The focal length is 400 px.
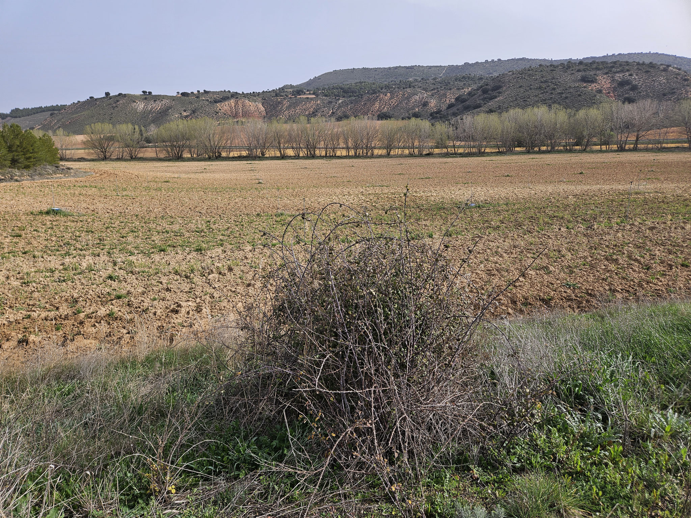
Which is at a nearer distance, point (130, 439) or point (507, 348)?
point (130, 439)

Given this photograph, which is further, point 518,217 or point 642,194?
point 642,194

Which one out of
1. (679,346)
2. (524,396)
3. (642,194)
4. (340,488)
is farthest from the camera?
(642,194)

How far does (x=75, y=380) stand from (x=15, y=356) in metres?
2.47

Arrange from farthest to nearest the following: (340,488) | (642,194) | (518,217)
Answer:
(642,194)
(518,217)
(340,488)

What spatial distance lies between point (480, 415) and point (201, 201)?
2253 cm

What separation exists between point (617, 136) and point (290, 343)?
89335mm

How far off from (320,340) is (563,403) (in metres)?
2.32

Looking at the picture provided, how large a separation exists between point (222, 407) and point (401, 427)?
1621 mm

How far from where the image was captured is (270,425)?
3.41 meters

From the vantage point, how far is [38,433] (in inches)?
134

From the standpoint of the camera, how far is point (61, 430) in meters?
3.34

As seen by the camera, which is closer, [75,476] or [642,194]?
[75,476]

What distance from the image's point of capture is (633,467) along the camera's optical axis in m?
2.79

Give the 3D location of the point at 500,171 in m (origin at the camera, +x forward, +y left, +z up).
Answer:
(39.38, -15.45, 8.69)

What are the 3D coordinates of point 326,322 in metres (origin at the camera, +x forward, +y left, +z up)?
(3.31, 0.16, -0.53)

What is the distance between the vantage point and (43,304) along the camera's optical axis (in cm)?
814

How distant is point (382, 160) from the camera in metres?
71.4

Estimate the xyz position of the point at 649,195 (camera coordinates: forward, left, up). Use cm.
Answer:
(2122, -1632, 342)

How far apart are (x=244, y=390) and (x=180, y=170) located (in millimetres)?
55767

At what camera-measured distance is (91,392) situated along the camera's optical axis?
4199 mm

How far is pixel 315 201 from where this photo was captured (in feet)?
74.6

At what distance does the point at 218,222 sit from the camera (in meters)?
17.2
